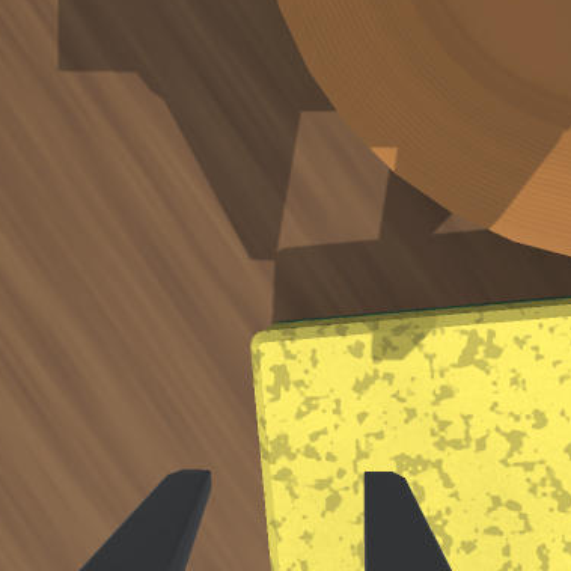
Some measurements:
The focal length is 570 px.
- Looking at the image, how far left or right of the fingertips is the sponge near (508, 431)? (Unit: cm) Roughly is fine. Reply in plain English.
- Measured left/right from the fingertips, the sponge near (508, 431) sits 4 centimetres to the right.
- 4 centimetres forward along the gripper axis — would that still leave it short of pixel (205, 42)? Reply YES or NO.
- YES
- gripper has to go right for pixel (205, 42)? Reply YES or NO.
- NO
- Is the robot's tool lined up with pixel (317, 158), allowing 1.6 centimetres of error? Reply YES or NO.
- NO
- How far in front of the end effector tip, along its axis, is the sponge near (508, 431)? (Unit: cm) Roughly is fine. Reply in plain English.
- To be level with the sponge near (508, 431), the gripper must still advance 2 centimetres.
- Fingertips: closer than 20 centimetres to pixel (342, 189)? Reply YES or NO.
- YES
